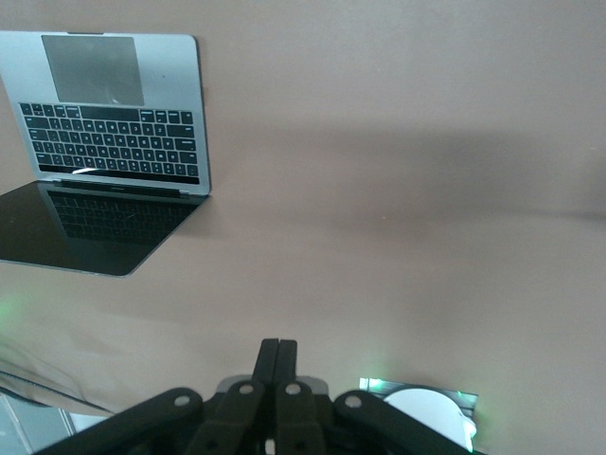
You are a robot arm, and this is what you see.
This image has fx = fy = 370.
### Give me the width of the keyboard at 146,144, please. [cm]
10.4cm.

